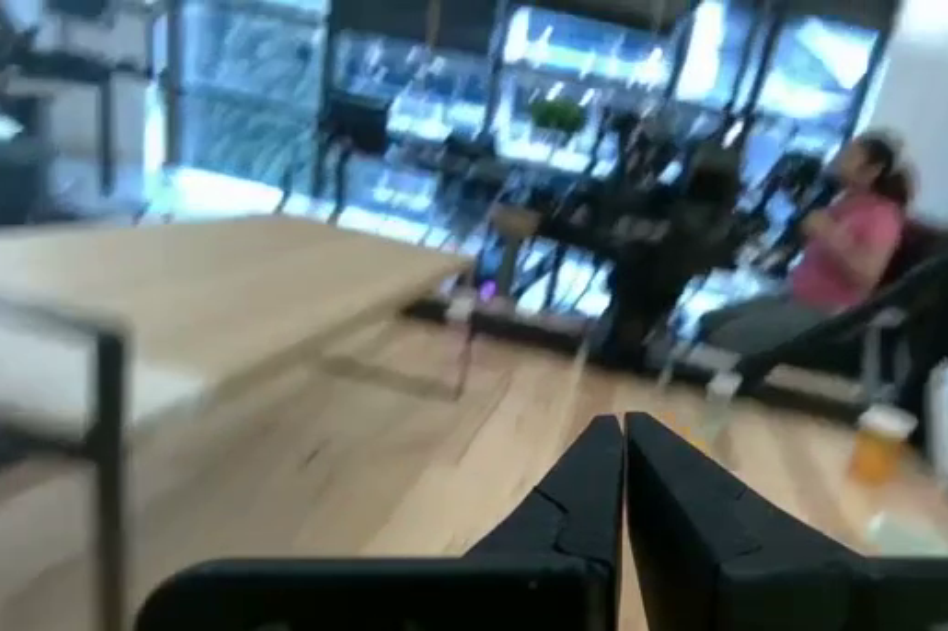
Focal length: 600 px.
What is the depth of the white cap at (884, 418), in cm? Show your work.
Actual size ~ 4.9 cm
Opposite edges: (865, 412), (913, 429)
Size in pixels = sqrt((913 - 865)**2 + (429 - 412)**2) = 51 px
Distance from the camera = focal length * actual size / size in pixels = 600 * 4.9 / 51 = 57.6 cm
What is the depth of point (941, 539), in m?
0.52
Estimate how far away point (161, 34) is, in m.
3.65
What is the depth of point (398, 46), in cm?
385.6
